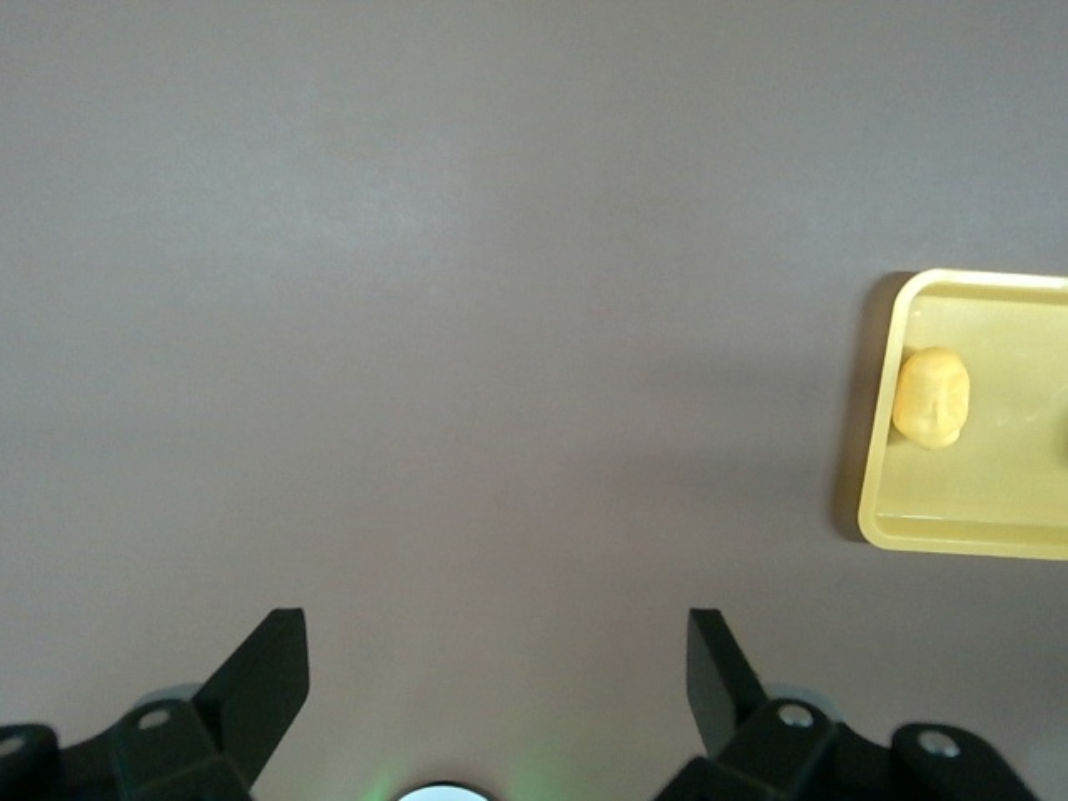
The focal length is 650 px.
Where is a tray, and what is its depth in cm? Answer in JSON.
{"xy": [988, 496], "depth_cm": 62.8}
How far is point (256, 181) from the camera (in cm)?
58.8
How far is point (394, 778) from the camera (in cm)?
70.8
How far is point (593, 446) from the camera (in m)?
0.63
